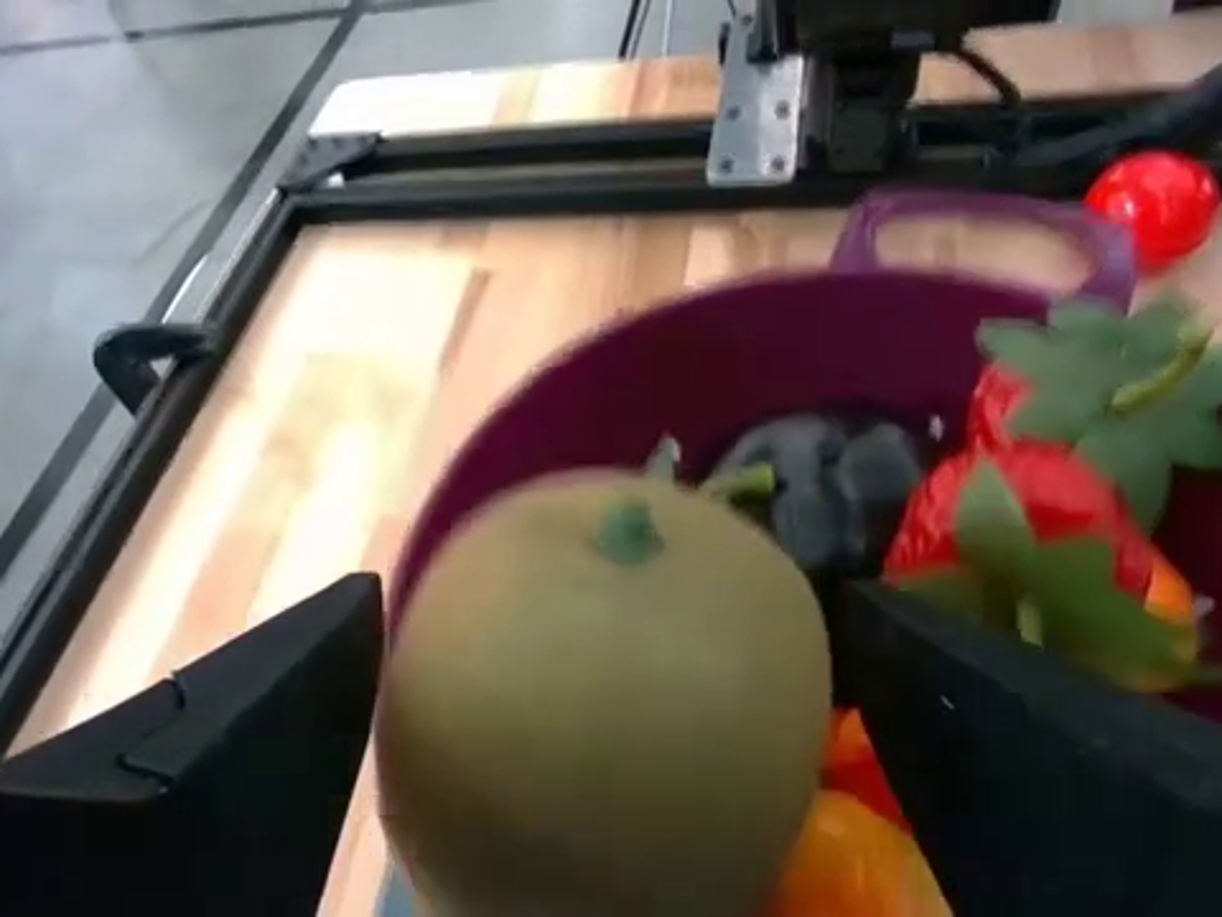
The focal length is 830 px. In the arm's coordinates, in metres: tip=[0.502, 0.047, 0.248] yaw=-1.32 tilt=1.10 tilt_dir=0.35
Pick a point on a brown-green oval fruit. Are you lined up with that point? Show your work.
Brown-green oval fruit: pixel (604, 676)
Where the gripper would land if lowered straight down: (615, 610)
Offset right in the image ≈ 0.000 m
Offset up in the image ≈ -0.019 m
Image right, in the arm's axes = (cos(yaw), sin(yaw)) = (cos(-1.32), sin(-1.32)) = (0.248, -0.969)
Image up, in the arm's axes = (-sin(yaw), cos(yaw)) = (0.969, 0.248)
Move = offset right * image right + offset up * image up = 0.000 * (0.248, -0.969) + (-0.019) * (0.969, 0.248) = (-0.018, -0.005) m
Goal = tip + move = (0.502, 0.047) + (-0.018, -0.005) = (0.484, 0.042) m
Length of the move = sqrt((-0.018)^2 + (-0.005)^2) = 0.019 m
Lined up (within 0.02 m)? 0.019 < 0.02, so yes
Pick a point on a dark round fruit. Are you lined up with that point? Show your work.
Dark round fruit: pixel (823, 485)
Where the gripper would land if lowered straight down: (615, 610)
Offset right in the image ≈ 0.037 m
Offset up in the image ≈ 0.040 m
Image right, in the arm's axes = (cos(yaw), sin(yaw)) = (cos(-1.32), sin(-1.32)) = (0.248, -0.969)
Image up, in the arm's axes = (-sin(yaw), cos(yaw)) = (0.969, 0.248)
Move = offset right * image right + offset up * image up = 0.037 * (0.248, -0.969) + 0.040 * (0.969, 0.248) = (0.048, -0.026) m
Goal = tip + move = (0.502, 0.047) + (0.048, -0.026) = (0.550, 0.021) m
Length of the move = sqrt(0.048^2 + (-0.026)^2) = 0.055 m
Lined up (within 0.02 m)? 0.055 >= 0.02, so no
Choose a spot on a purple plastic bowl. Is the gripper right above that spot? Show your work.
Purple plastic bowl: pixel (739, 383)
Where the gripper would land if lowered straight down: (615, 610)
Offset right in the image ≈ 0.028 m
Offset up in the image ≈ 0.077 m
Image right, in the arm's axes = (cos(yaw), sin(yaw)) = (cos(-1.32), sin(-1.32)) = (0.248, -0.969)
Image up, in the arm's axes = (-sin(yaw), cos(yaw)) = (0.969, 0.248)
Move = offset right * image right + offset up * image up = 0.028 * (0.248, -0.969) + 0.077 * (0.969, 0.248) = (0.082, -0.008) m
Goal = tip + move = (0.502, 0.047) + (0.082, -0.008) = (0.584, 0.039) m
Length of the move = sqrt(0.082^2 + (-0.008)^2) = 0.082 m
Lined up (within 0.02 m)? 0.082 >= 0.02, so no
